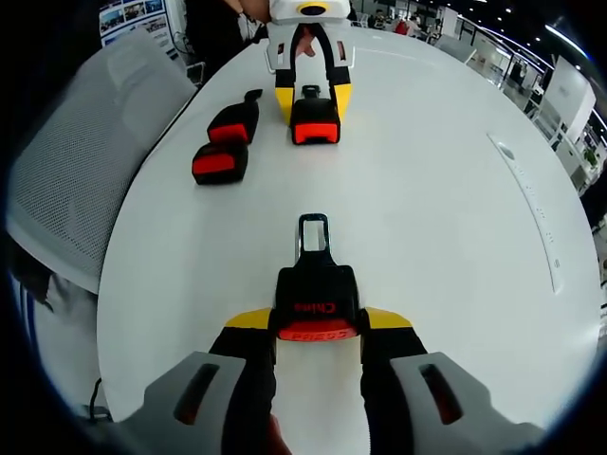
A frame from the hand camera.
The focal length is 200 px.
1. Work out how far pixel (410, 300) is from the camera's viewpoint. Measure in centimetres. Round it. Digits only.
13
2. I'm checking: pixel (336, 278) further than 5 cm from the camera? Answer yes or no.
yes
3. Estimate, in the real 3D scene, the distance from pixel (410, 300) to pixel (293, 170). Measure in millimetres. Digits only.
155
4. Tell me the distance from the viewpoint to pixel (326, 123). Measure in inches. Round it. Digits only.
7
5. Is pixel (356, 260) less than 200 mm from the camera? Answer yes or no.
yes
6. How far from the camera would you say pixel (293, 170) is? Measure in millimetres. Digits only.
189
